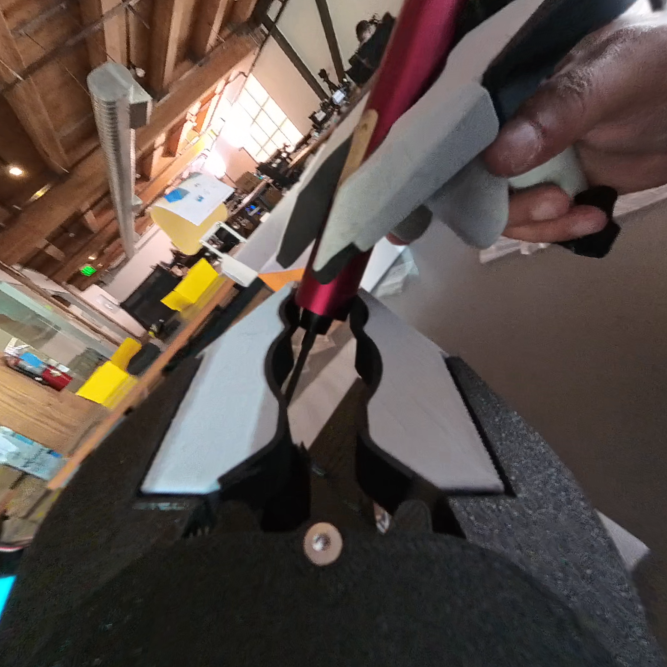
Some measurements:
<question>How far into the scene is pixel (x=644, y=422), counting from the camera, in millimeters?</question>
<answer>The camera is 180 mm from pixel (x=644, y=422).</answer>
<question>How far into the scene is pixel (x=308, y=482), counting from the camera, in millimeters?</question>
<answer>The camera is 300 mm from pixel (x=308, y=482).</answer>
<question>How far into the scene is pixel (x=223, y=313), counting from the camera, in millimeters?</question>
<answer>The camera is 1410 mm from pixel (x=223, y=313).</answer>
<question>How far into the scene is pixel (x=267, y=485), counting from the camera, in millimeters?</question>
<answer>The camera is 73 mm from pixel (x=267, y=485).</answer>
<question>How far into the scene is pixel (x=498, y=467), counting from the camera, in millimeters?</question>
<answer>The camera is 68 mm from pixel (x=498, y=467).</answer>
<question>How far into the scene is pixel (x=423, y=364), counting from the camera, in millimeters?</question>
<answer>The camera is 93 mm from pixel (x=423, y=364).</answer>
